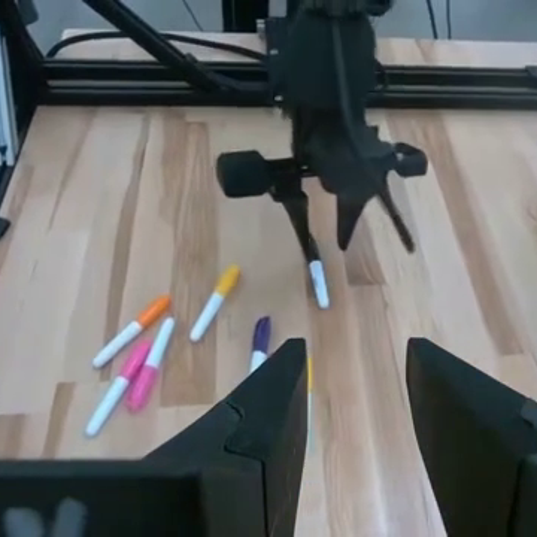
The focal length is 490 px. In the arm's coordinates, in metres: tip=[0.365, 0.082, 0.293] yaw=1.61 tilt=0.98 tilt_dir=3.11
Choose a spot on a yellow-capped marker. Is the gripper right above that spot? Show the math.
Yellow-capped marker: at (230, 276)
Where the gripper would land: (283, 535)
Offset right in the picture ≈ -0.060 m
Offset up in the picture ≈ 0.226 m
Picture right, in the arm's axes = (cos(yaw), sin(yaw)) = (cos(1.61), sin(1.61)) = (-0.039, 0.999)
Picture up, in the arm's axes = (-sin(yaw), cos(yaw)) = (-0.999, -0.039)
Move = offset right · picture right + offset up · picture up = -0.060 · (-0.039, 0.999) + 0.226 · (-0.999, -0.039) = (-0.223, -0.069) m
New position = tip + move = (0.365, 0.082) + (-0.223, -0.069) = (0.142, 0.013) m
Length of the move = √((-0.223)² + (-0.069)²) = 0.233 m
Lined up (within 0.02 m)? 0.233 ≥ 0.02, so no
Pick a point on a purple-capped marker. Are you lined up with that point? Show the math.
Purple-capped marker: at (264, 325)
Where the gripper would land: (283, 535)
Offset right in the picture ≈ -0.023 m
Offset up in the picture ≈ 0.172 m
Picture right, in the arm's axes = (cos(yaw), sin(yaw)) = (cos(1.61), sin(1.61)) = (-0.039, 0.999)
Picture up, in the arm's axes = (-sin(yaw), cos(yaw)) = (-0.999, -0.039)
Move = offset right · picture right + offset up · picture up = -0.023 · (-0.039, 0.999) + 0.172 · (-0.999, -0.039) = (-0.171, -0.030) m
New position = tip + move = (0.365, 0.082) + (-0.171, -0.030) = (0.194, 0.052) m
Length of the move = √((-0.171)² + (-0.030)²) = 0.174 m
Lined up (within 0.02 m)? 0.174 ≥ 0.02, so no
